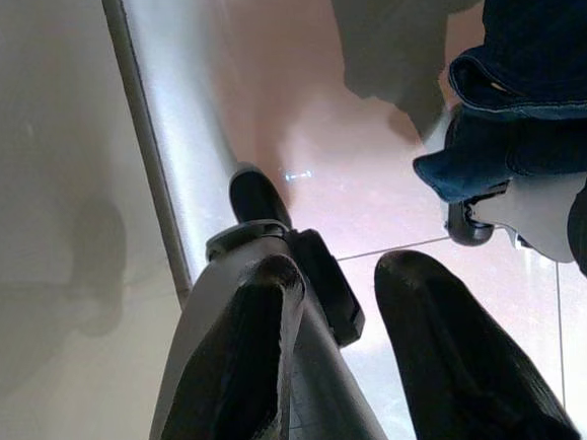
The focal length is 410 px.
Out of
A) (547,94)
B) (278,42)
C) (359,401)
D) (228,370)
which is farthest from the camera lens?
(278,42)

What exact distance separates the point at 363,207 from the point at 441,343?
545 millimetres

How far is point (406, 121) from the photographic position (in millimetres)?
575

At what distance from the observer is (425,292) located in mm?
77

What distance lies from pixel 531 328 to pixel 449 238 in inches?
8.24

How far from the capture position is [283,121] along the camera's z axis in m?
0.58

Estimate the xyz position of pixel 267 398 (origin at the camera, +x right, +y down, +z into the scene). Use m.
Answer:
(-0.004, 0.027, 0.061)

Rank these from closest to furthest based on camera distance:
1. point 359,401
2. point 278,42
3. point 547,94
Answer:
1. point 359,401
2. point 547,94
3. point 278,42

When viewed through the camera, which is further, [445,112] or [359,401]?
[445,112]

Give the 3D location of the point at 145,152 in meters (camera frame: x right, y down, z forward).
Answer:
(-0.198, -0.090, 0.560)

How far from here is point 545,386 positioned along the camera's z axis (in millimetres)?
62

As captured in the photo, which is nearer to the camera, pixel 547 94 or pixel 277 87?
pixel 547 94

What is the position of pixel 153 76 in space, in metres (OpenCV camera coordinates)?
(-0.186, -0.191, 0.558)

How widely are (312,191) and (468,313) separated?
20.97 inches

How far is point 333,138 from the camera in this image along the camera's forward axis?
0.58m

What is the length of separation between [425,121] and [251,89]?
0.798 feet

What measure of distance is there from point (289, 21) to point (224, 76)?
0.11 m

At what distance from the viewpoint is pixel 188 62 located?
0.56 metres

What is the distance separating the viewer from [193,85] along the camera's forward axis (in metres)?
0.56

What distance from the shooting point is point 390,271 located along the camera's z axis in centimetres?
9.4

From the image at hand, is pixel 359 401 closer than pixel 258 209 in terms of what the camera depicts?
Yes

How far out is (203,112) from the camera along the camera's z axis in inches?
22.49

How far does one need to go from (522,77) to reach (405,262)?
229 millimetres
